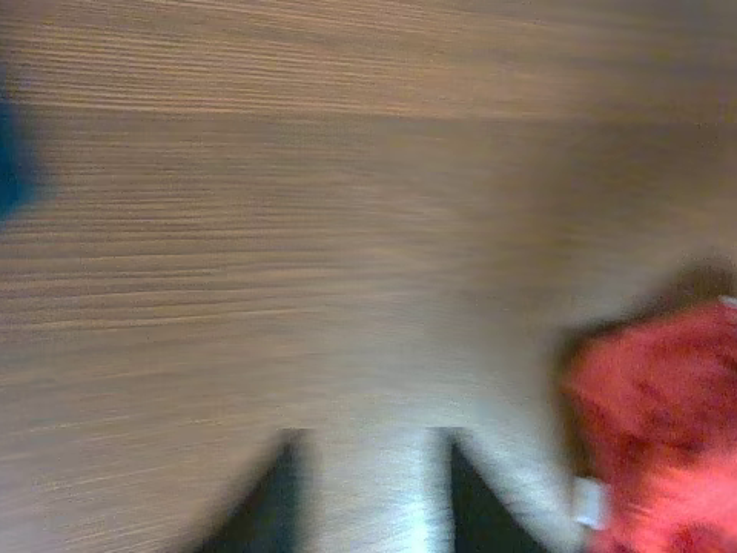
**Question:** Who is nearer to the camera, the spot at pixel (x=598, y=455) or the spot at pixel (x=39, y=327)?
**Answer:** The spot at pixel (x=39, y=327)

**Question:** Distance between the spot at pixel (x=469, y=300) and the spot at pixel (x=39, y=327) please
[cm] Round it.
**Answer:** 23 cm

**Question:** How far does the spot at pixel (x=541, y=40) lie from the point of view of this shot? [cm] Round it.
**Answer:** 31 cm

